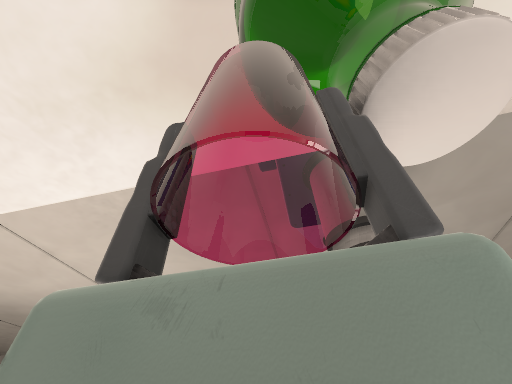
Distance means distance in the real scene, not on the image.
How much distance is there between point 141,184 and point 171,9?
0.987ft

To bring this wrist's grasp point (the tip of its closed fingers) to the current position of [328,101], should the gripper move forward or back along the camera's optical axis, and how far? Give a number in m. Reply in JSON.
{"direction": "back", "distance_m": 0.023}

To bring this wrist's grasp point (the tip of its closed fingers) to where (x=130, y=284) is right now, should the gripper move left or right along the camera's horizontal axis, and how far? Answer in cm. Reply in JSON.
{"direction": "left", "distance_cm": 2.2}

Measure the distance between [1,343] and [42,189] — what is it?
3703 mm

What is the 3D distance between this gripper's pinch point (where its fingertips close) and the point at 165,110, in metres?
0.307

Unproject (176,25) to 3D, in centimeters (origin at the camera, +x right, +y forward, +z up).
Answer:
(-9.9, 30.8, 20.8)

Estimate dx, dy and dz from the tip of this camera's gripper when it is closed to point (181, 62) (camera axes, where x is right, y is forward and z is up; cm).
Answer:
(-10.0, 21.0, 13.8)

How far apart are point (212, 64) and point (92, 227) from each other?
128.2cm

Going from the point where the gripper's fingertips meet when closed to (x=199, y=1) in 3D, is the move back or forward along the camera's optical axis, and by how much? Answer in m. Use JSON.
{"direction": "forward", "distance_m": 0.162}

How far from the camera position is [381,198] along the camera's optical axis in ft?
0.217

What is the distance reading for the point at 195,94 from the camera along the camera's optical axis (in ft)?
1.217

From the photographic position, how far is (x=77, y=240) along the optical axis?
1.364 metres

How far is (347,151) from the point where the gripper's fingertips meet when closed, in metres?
0.063

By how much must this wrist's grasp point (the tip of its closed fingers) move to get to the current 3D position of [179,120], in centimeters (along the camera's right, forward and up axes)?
(-12.2, 27.2, 7.6)

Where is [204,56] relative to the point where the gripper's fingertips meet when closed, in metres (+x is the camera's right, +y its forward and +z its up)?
(-0.068, 0.205, 0.143)

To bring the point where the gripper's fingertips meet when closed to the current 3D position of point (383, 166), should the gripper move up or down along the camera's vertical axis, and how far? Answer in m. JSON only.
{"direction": "down", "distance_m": 0.033}

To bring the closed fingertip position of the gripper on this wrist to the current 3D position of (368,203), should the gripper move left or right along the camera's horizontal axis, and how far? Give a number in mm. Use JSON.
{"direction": "right", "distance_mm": 38}

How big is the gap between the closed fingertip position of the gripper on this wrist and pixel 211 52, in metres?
0.256

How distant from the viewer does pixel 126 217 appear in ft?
0.273

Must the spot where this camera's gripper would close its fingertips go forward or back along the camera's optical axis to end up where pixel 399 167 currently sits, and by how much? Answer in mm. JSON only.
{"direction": "back", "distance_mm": 57}
